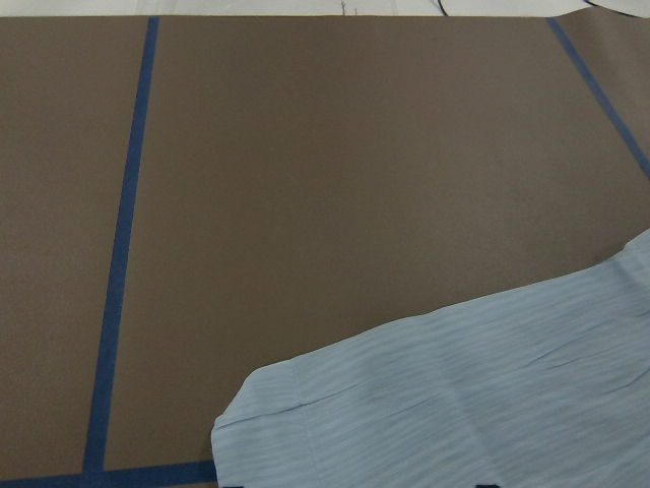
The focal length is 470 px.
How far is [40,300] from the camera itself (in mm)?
281

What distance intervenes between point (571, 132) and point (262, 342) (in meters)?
0.311

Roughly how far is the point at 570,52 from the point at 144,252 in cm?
43.3

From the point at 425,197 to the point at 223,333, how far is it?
17.3cm

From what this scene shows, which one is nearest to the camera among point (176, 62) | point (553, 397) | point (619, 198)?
point (553, 397)

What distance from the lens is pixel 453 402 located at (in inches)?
10.38

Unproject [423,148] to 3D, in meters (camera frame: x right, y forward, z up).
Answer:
(0.077, 0.373, 0.077)

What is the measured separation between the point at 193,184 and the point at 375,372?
7.15 inches

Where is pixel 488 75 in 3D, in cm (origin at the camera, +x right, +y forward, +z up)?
(14.8, 43.0, 15.6)

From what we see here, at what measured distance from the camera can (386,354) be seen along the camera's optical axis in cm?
27.6

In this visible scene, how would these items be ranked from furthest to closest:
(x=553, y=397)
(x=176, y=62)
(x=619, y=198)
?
(x=176, y=62)
(x=619, y=198)
(x=553, y=397)

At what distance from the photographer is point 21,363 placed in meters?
0.260

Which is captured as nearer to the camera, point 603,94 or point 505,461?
point 505,461

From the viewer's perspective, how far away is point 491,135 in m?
0.388

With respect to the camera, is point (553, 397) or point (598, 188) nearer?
point (553, 397)

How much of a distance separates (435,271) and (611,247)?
0.437 ft

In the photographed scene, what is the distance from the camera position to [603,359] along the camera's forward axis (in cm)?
28.6

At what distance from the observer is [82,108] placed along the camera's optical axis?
0.370m

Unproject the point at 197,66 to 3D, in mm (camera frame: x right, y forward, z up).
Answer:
(-110, 407, 155)

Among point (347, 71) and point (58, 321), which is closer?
point (58, 321)

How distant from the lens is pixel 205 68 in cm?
40.6

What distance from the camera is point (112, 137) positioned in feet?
1.165

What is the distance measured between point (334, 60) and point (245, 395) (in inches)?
12.00
